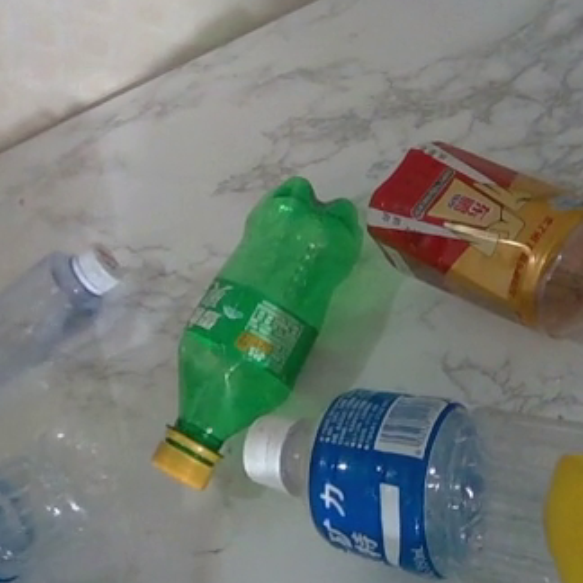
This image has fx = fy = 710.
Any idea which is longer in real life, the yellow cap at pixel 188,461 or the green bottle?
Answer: the green bottle
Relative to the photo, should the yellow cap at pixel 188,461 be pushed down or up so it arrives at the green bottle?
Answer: up
